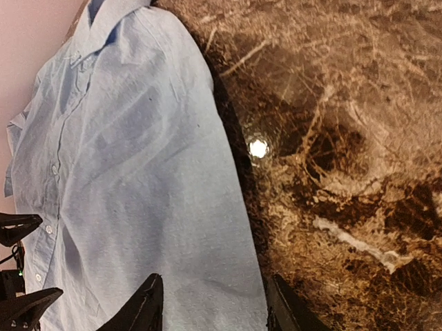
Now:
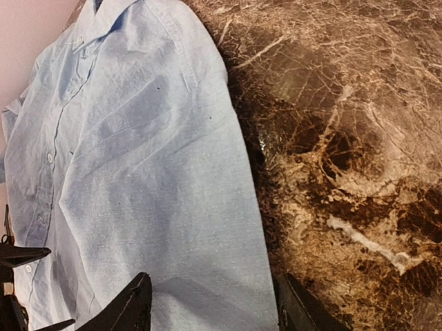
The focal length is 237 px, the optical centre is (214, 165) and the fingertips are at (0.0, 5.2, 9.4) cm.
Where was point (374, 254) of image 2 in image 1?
[362, 253]
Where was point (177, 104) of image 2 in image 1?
[168, 114]
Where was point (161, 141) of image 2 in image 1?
[153, 150]
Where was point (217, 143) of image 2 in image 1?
[206, 150]
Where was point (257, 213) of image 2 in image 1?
[245, 216]
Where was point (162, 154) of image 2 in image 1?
[154, 162]
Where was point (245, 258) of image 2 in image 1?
[235, 260]
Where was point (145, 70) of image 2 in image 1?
[137, 82]
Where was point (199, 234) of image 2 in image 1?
[191, 238]
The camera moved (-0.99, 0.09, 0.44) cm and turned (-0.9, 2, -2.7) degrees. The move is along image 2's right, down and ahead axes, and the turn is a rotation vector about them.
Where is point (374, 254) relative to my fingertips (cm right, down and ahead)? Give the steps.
Same point in image 1: (362, 253)
Lens distortion: too large to triangulate
Depth by eye ~ 7.7 cm
Right of the camera ~ 6.5 cm
Down from the camera ~ 3.6 cm
Offset = (right, down, depth) - fingertips = (6.5, 3.6, 7.7) - (0.0, 5.2, 9.4) = (6.5, -1.6, -1.7) cm
Between the fingers? no
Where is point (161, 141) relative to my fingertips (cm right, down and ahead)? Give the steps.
Same point in image 1: (153, 150)
Lens distortion: small
Corrected for the turn = (153, 150) rotated by (0.9, -2, 2.7) degrees = (145, 143)
Parallax in x = 145 - 161 = -16 px
Pixels from centre = 145 - 214 = -69 px
Depth = (focal length * move right - pixels from centre * move ahead) / parallax = (237 * (-0.99) - (-69) * 0.44) / (-16) = (-234.63 - (-30.36)) / (-16) = -204.27 / (-16) = 12.8 cm
Right of the camera = (x - centre x) * depth / focal length = (161 - 214) * 12.8 / 237 = -2.9 cm
Down from the camera = (y - centre y) * depth / focal length = (141 - 165) * 12.8 / 237 = -1.3 cm
Offset = (right, down, depth) - fingertips = (-2.9, -1.3, 12.8) - (0.0, 5.2, 9.4) = (-2.9, -6.5, 3.4) cm
Between the fingers? no
